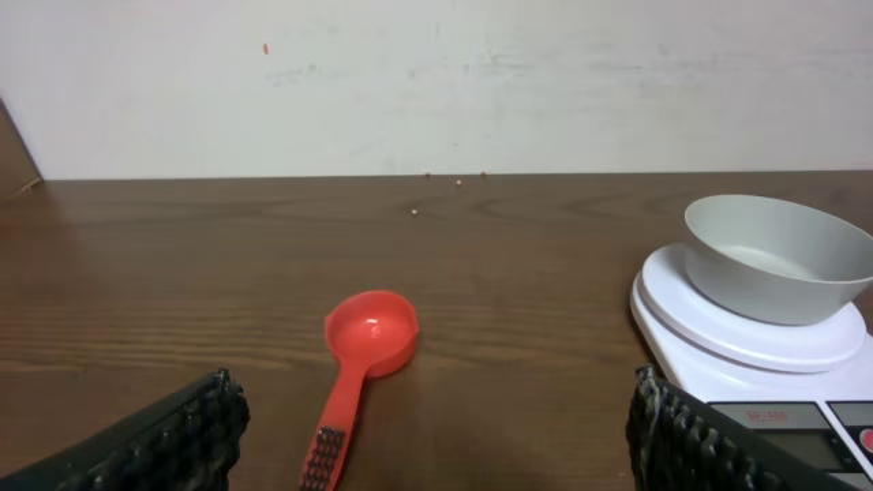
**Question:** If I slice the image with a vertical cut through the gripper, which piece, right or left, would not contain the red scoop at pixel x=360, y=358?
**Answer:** right

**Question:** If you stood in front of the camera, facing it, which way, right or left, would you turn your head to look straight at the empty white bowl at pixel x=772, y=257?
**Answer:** left

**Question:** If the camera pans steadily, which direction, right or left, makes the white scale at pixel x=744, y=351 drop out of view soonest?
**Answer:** left

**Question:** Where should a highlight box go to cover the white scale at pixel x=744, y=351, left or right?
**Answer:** right

